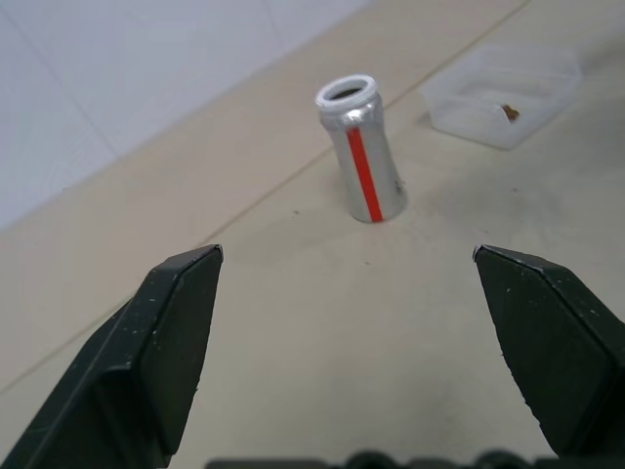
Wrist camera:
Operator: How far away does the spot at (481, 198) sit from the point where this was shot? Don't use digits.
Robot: Twenty-nine centimetres.
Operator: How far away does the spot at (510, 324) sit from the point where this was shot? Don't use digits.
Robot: Nine centimetres.
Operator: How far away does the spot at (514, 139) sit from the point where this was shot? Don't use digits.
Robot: Thirty-two centimetres.
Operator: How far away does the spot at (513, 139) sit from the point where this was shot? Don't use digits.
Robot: Thirty-two centimetres.
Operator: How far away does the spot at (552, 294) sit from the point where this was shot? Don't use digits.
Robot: Seven centimetres.
